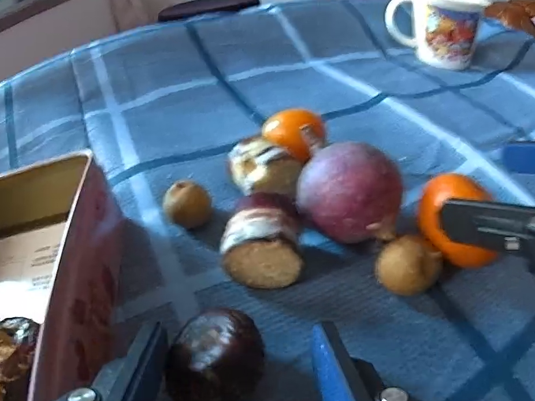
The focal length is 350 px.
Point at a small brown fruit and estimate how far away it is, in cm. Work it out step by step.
Position in the image: (188, 203)
Edge pixels: (165, 193), (211, 216)
Span in the image = sqrt((211 - 165)**2 + (216 - 193)**2) = 51 px
Actual span ~ 2.6 cm
Depth = focal length * actual span / span in the image = 350 * 2.6 / 51 = 17.8 cm
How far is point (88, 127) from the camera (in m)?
0.269
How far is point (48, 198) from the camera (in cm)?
18.8
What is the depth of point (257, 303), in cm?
14.9
